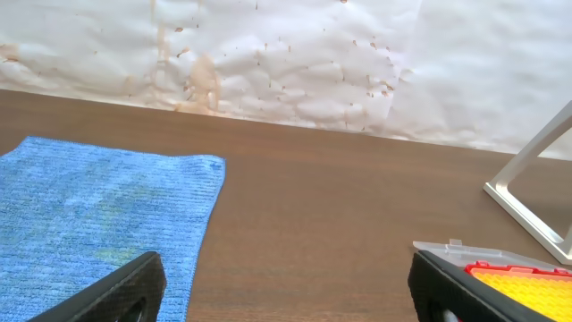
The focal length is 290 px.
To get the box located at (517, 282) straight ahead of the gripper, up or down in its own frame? down
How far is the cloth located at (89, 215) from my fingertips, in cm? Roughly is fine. 31
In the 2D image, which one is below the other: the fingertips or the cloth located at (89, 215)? the fingertips
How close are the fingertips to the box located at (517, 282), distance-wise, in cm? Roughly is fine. 27
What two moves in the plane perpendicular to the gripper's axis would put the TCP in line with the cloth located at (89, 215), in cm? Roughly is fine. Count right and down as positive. -22, 12
